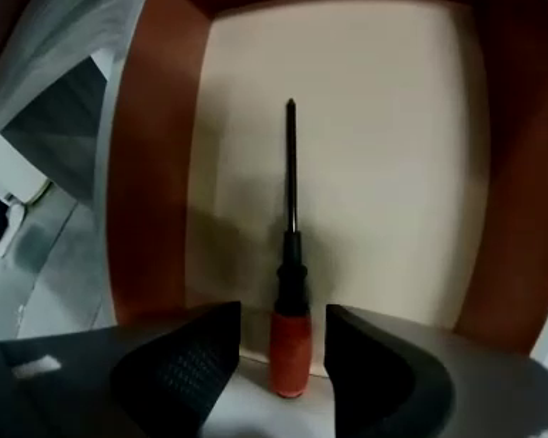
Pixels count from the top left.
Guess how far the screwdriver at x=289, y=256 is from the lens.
roughly 0.115 meters
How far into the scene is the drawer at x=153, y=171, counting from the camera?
roughly 0.110 meters
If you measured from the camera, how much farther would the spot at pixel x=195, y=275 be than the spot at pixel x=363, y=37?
roughly 0.055 meters
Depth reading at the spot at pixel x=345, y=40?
roughly 0.082 meters
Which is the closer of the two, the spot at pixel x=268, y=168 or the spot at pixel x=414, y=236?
the spot at pixel x=414, y=236
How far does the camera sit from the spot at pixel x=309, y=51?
roughly 0.090 meters
